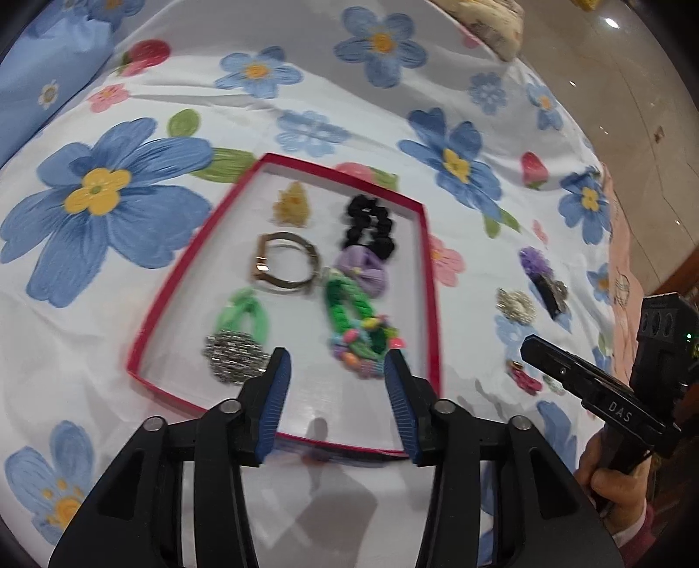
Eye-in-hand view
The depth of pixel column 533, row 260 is 15.9 in.
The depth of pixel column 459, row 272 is 12.4 in.
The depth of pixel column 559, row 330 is 13.7 in.
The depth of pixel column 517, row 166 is 20.7 in.
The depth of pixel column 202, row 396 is 6.0 in.
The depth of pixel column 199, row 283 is 7.7 in.
